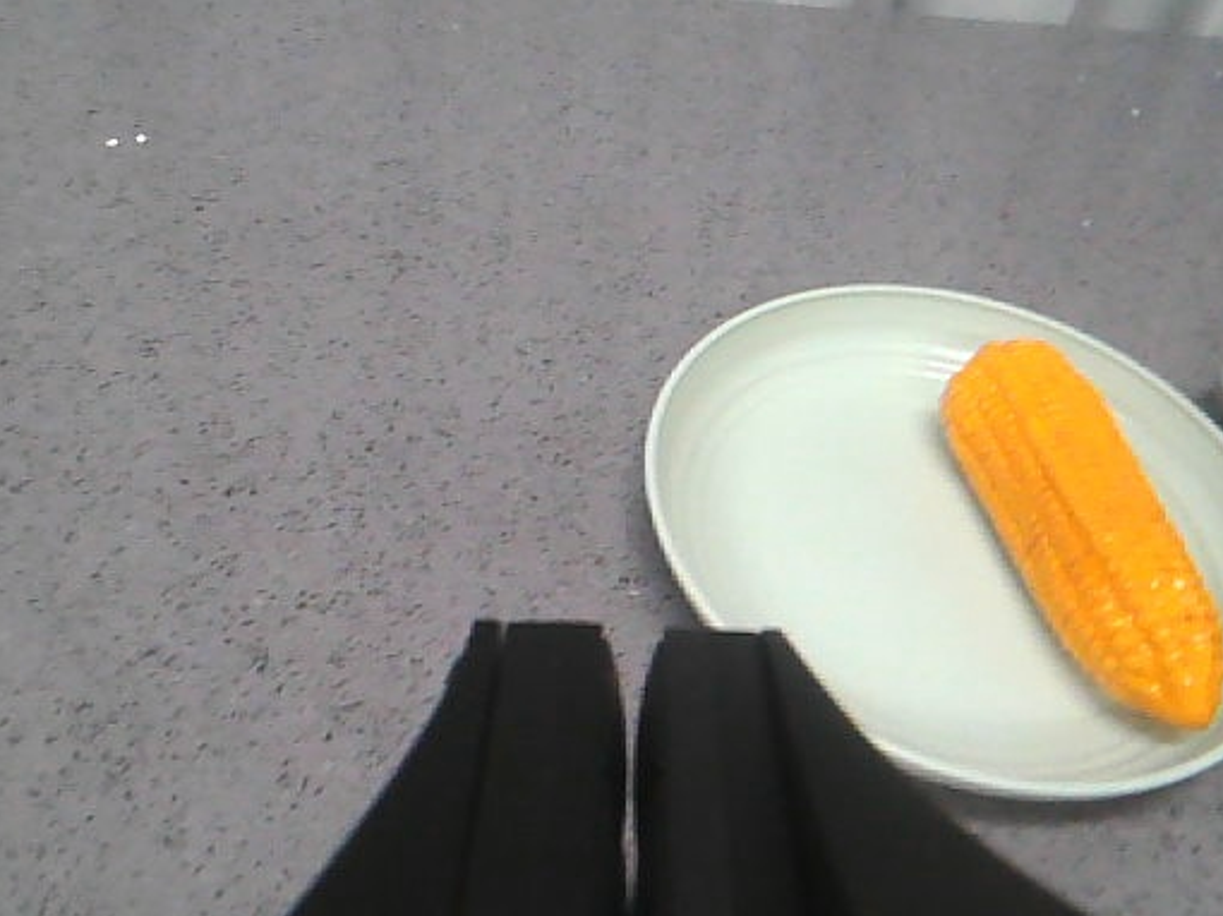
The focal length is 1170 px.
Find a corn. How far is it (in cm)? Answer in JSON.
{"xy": [1077, 516], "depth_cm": 33.8}
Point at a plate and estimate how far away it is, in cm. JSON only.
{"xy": [816, 516], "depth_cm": 37.6}
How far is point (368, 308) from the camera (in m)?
0.427
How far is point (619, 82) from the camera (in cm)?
57.1
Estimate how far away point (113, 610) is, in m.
0.324
